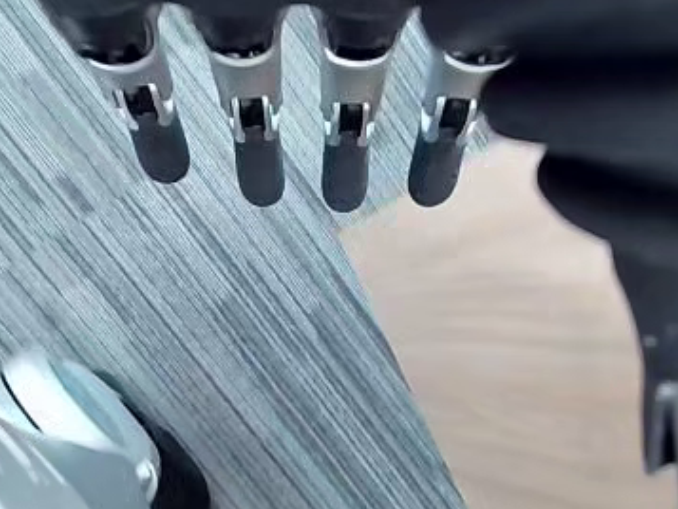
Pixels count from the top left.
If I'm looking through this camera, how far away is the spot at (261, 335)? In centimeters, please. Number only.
60.9
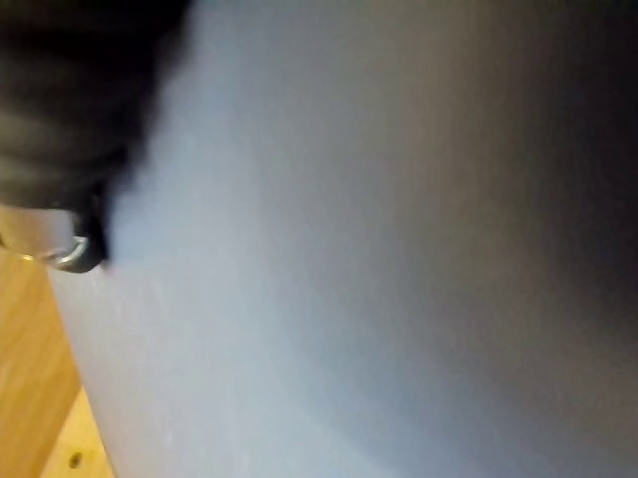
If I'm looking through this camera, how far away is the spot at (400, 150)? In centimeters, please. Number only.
6.8
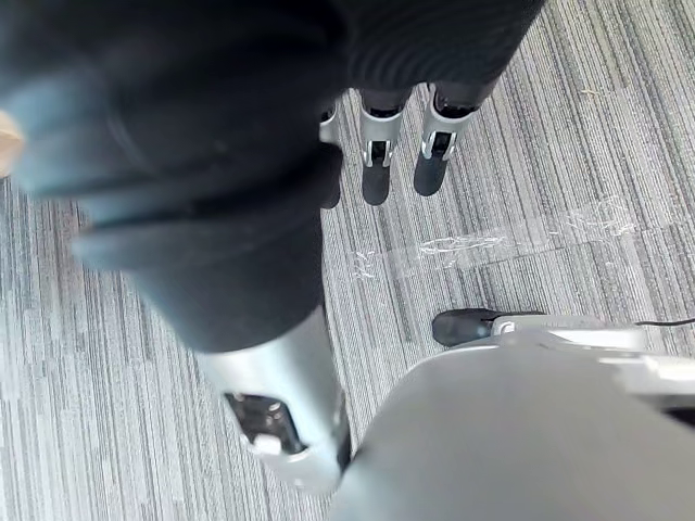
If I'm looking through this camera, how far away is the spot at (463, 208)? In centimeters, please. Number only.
60.0
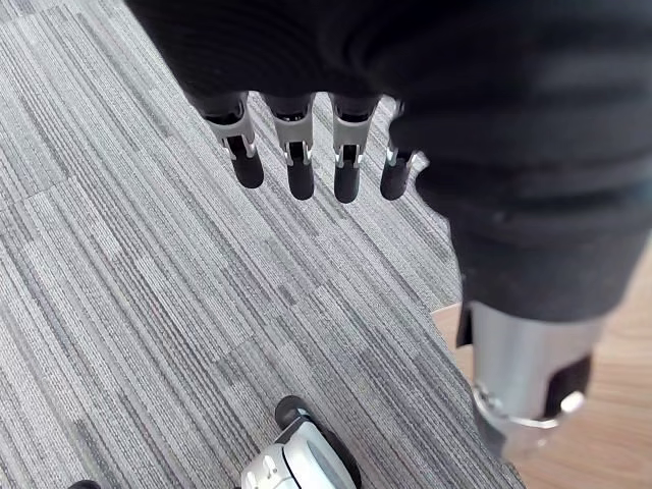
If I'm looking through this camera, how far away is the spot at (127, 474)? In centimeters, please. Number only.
45.5
